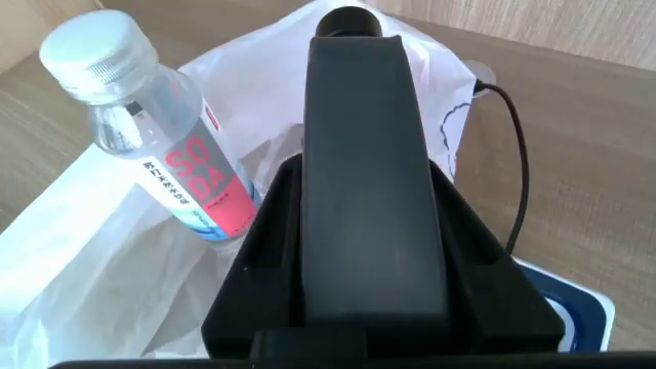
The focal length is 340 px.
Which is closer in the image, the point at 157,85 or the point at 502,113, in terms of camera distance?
the point at 157,85

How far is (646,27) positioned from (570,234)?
206mm

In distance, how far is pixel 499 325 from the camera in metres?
0.065

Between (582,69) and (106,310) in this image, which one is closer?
(106,310)

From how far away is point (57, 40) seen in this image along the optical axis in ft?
0.442

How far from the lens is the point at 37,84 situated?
1.478 ft

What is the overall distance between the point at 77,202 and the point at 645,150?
17.21 inches

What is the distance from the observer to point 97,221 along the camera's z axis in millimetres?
217

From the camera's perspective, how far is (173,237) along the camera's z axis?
0.926 feet

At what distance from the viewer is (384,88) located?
95mm

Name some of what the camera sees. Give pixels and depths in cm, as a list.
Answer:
- bottle (154,145): 16.0 cm

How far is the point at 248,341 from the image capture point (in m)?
0.063

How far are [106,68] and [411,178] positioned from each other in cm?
12.9

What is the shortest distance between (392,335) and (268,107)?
0.240 meters

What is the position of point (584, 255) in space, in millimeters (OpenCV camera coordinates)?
(193, 52, 247)

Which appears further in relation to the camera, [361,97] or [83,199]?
[83,199]

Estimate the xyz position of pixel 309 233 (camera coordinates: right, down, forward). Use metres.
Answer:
(-0.004, 0.011, 0.078)

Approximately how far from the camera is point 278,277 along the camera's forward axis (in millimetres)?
76
